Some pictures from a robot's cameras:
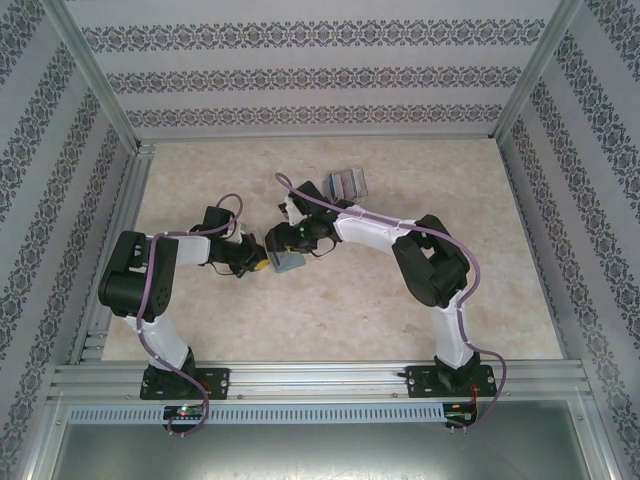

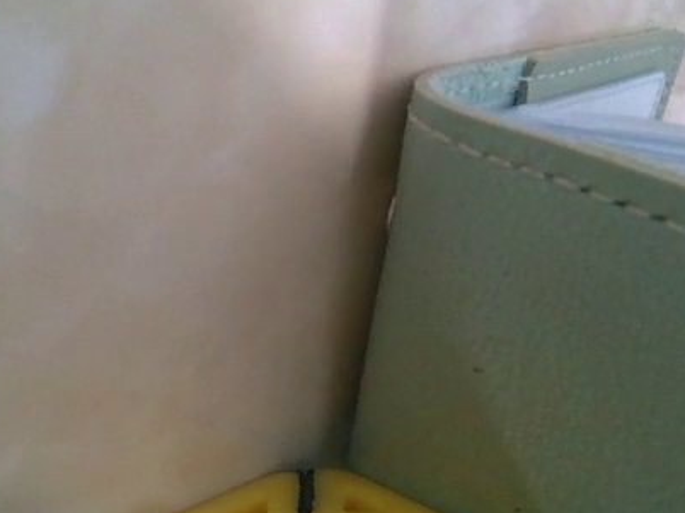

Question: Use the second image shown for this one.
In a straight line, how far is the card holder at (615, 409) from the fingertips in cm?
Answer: 5.1 cm

